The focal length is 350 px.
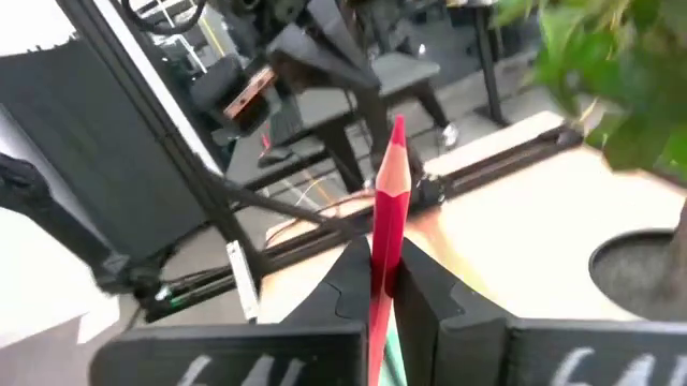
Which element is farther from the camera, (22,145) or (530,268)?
(22,145)

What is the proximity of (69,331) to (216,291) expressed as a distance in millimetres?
2880

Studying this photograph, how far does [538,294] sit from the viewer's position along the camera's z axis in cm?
48.3

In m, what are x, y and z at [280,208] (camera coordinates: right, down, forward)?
(-0.140, 0.030, 0.705)

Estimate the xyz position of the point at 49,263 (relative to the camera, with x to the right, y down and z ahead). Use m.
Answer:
(-2.319, 0.537, 2.656)

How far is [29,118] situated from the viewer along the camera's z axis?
2552mm

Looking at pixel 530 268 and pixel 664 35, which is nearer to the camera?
pixel 664 35

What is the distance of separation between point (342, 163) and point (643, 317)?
2.948 feet

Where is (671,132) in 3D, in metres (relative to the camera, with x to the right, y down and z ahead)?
(0.150, -0.029, 0.160)

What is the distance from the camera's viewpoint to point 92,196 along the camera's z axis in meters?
2.791

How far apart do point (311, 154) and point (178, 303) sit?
0.575 meters

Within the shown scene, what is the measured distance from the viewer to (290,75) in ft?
0.801

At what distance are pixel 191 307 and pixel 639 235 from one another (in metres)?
0.801

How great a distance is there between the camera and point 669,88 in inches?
5.99

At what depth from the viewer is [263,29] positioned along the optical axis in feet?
0.781

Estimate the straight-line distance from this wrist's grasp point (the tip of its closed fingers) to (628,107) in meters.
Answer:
0.148

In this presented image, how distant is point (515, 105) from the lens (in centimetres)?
295.5

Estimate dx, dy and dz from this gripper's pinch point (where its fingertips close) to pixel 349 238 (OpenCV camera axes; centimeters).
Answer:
(-1.1, 7.9, 64.7)

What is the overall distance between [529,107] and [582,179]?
253.9 centimetres

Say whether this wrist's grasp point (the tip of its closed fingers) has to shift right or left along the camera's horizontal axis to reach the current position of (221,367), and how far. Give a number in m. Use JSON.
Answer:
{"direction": "left", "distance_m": 0.024}

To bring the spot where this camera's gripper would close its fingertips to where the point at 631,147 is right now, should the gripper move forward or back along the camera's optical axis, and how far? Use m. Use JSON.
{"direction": "forward", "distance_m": 0.065}

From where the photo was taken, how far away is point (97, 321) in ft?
8.850

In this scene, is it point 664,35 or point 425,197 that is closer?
point 664,35

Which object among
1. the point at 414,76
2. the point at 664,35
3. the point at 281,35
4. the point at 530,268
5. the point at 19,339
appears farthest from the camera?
the point at 19,339

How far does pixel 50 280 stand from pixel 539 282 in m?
3.486

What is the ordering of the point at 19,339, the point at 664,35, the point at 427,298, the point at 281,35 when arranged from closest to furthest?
the point at 427,298 → the point at 664,35 → the point at 281,35 → the point at 19,339

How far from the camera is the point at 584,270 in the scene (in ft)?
1.590
